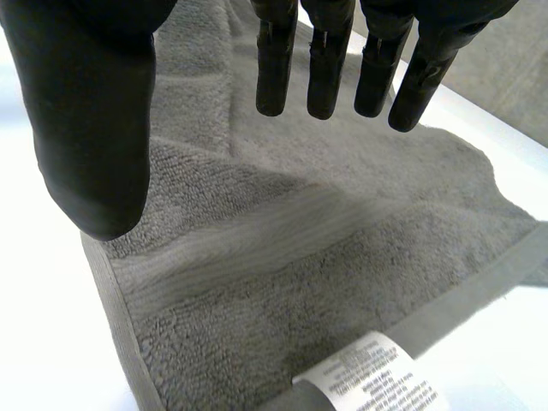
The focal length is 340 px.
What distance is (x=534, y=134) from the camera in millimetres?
584

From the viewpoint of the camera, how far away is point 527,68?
22.75 inches

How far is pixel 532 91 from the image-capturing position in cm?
57.8

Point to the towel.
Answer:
[342, 258]

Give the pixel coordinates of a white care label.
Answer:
(368, 380)

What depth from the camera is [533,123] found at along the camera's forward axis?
1.913ft

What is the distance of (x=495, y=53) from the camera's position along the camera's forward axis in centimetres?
61.1

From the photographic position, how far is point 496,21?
1.978ft

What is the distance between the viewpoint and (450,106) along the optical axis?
0.60 m
